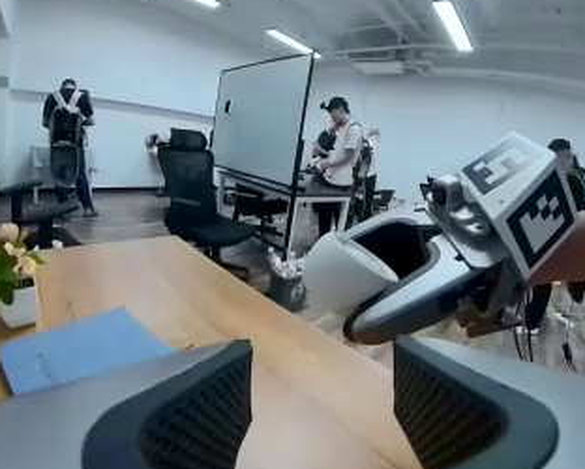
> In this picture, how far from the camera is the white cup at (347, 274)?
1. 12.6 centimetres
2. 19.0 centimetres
2
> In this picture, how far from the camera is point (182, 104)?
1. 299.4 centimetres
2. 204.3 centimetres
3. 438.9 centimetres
3
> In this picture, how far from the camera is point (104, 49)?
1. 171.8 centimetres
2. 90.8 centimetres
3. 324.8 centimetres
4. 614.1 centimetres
3
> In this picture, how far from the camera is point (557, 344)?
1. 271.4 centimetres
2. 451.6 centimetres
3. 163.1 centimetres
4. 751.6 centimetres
3
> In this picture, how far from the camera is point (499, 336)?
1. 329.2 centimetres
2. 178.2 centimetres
2
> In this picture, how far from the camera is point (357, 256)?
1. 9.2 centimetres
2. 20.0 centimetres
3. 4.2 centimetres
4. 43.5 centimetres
2
